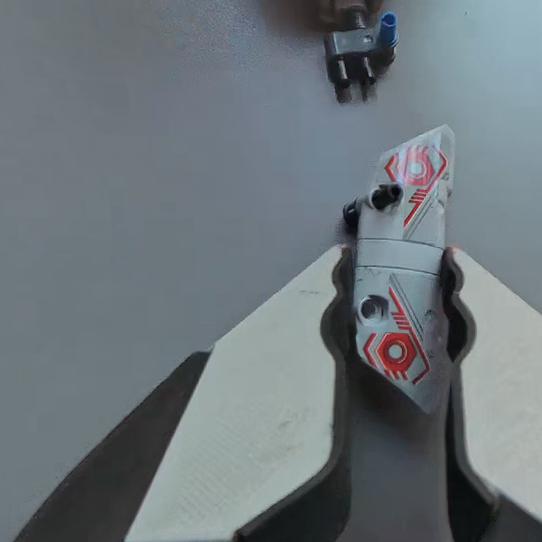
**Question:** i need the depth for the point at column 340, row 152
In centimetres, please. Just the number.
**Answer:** 16.3

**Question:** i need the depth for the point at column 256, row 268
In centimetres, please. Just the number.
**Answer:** 16.0

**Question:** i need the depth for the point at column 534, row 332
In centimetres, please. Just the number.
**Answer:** 9.0

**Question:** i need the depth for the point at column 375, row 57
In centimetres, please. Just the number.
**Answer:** 16.2

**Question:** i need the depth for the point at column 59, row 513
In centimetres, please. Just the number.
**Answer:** 7.4

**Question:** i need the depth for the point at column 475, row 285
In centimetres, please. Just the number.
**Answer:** 10.7

